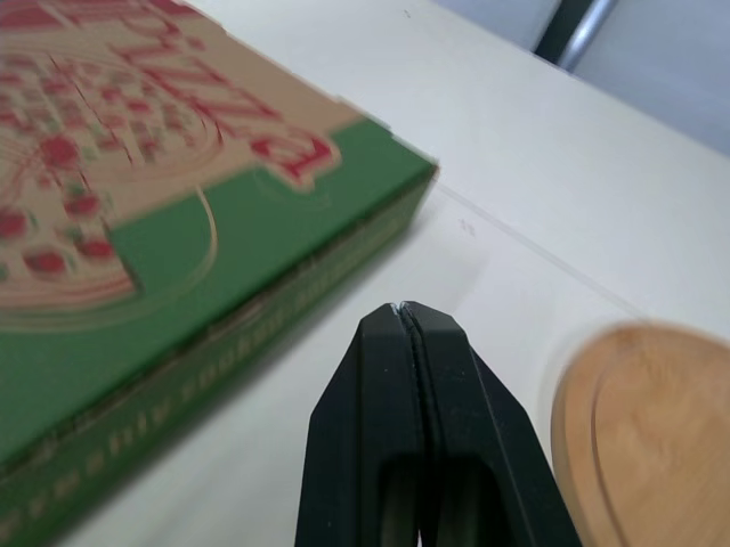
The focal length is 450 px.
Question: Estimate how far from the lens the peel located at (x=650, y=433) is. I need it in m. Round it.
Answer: 0.21

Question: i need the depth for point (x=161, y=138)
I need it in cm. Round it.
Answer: 20

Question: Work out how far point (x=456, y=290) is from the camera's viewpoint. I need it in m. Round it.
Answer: 0.26

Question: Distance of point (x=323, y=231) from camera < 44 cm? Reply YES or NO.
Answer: YES.

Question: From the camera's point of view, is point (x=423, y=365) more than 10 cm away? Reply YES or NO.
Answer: NO.

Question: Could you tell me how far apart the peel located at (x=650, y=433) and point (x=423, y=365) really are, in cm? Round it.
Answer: 20

